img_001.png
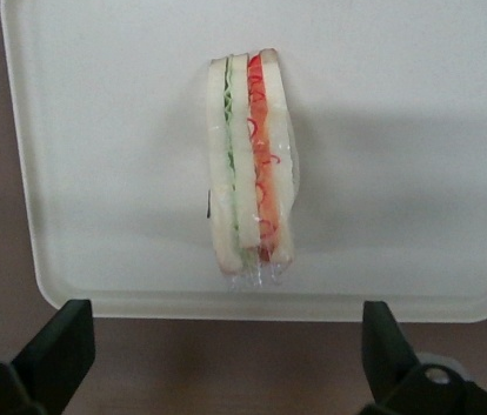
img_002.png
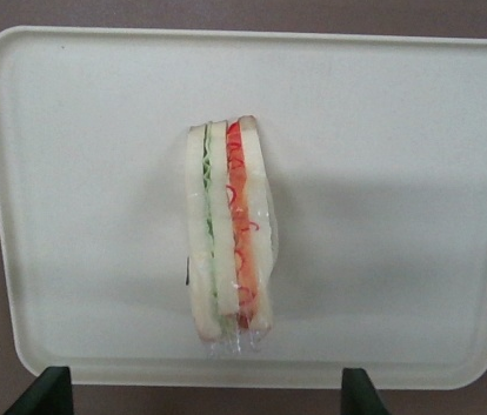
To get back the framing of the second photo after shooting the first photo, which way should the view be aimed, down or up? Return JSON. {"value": "up"}
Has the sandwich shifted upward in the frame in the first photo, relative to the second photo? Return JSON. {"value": "yes"}
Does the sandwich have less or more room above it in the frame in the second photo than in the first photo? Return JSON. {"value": "more"}
